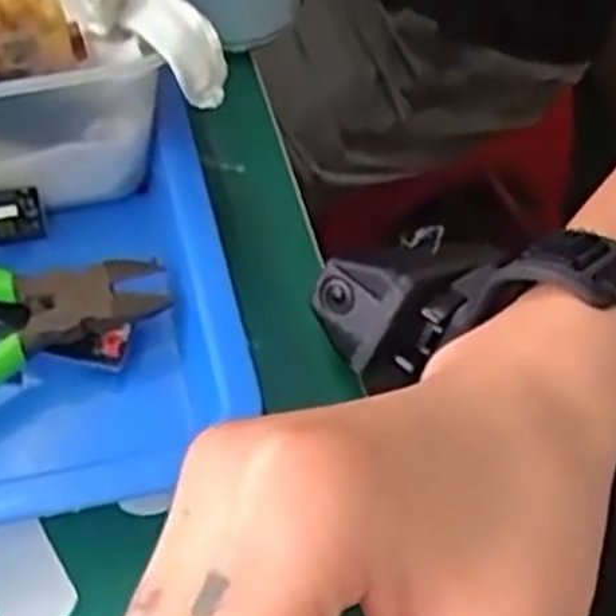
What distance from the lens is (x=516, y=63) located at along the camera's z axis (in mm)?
663

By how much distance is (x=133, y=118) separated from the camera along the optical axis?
0.992ft

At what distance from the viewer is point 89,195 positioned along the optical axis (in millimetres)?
322

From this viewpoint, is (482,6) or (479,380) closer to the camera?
(479,380)

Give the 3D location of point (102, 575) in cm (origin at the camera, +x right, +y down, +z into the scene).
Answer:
(-5.1, 6.7, 25.7)

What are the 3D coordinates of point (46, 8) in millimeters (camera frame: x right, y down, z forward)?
(-74, -84, 275)

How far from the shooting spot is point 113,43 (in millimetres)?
291

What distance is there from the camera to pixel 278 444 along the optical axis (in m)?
0.175

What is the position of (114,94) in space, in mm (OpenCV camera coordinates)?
(-58, -64, 293)

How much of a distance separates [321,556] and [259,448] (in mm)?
22

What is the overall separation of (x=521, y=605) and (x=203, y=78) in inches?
6.53

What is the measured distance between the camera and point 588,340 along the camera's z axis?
241 millimetres

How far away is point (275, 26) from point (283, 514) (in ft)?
0.835

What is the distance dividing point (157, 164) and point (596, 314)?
14.9cm

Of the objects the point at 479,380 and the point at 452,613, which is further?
the point at 479,380

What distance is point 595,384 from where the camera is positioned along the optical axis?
23.3 cm

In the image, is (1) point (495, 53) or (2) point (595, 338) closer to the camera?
(2) point (595, 338)

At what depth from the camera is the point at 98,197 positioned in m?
0.325

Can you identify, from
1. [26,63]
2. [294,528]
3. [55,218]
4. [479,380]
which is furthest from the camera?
[55,218]

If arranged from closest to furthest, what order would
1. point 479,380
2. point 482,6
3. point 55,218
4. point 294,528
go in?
point 294,528, point 479,380, point 55,218, point 482,6

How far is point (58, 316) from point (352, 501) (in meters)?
0.137

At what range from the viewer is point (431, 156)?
0.687 metres

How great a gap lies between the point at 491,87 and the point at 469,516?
0.527m
